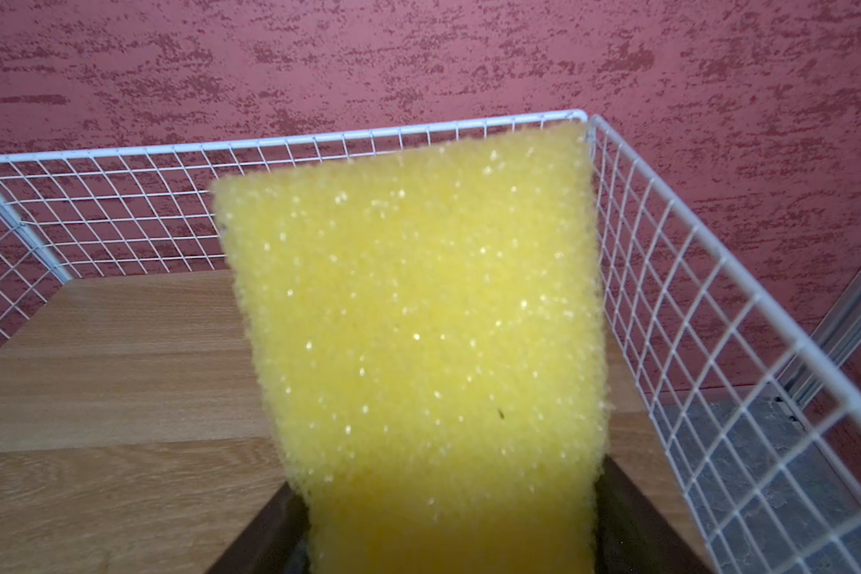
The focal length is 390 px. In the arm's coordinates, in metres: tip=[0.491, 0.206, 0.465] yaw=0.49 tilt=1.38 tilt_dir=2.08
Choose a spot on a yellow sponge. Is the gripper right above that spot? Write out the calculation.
Yellow sponge: at (420, 311)
Going straight down, the gripper lands at: (447, 478)
Gap right in the image: about 0.000 m
Gap up in the image: about 0.002 m
Image right, in the arm's axes = (cos(yaw), sin(yaw)) = (cos(0.49), sin(0.49)) = (0.882, 0.471)
Image up, in the arm's axes = (-sin(yaw), cos(yaw)) = (-0.471, 0.882)
Move = gap right * image right + gap up * image up = 0.000 * (0.882, 0.471) + 0.002 * (-0.471, 0.882) = (-0.001, 0.002) m
Target = tip + move = (0.491, 0.206) + (-0.001, 0.002) = (0.490, 0.208) m
Length of the move = sqrt((-0.001)^2 + 0.002^2) = 0.002 m
Lined up (within 0.02 m)? 0.002 < 0.02, so yes
